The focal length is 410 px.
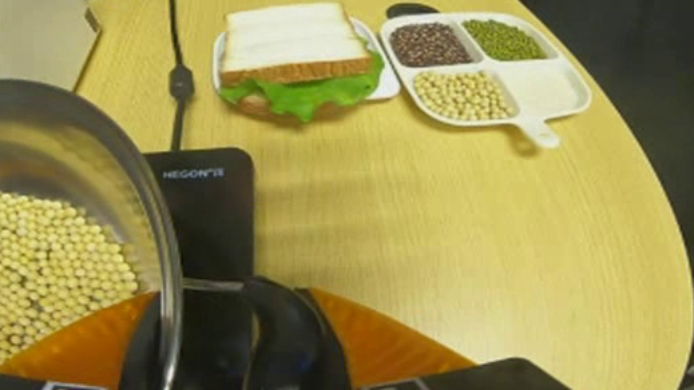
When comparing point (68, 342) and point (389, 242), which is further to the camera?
point (389, 242)

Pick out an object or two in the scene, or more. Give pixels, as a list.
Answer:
- cooktop [206, 202]

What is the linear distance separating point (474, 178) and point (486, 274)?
7.1 cm

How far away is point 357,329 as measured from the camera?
0.11m

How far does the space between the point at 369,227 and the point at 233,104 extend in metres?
0.14

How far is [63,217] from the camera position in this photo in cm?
17.2

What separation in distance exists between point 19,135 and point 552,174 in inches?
13.34

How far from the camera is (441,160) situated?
258 mm

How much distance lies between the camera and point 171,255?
12.0cm

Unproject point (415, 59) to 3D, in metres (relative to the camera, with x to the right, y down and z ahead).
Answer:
(0.060, -0.118, 0.303)

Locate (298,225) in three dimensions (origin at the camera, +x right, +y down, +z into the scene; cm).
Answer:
(-2.6, 1.9, 22.6)

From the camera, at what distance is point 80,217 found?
6.86 inches

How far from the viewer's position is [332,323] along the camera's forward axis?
11.7 cm

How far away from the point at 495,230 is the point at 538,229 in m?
0.04

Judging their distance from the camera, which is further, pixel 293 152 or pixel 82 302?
pixel 293 152

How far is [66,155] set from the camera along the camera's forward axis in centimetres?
16.3

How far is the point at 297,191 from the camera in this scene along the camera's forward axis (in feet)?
0.78

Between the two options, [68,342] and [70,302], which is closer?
[68,342]
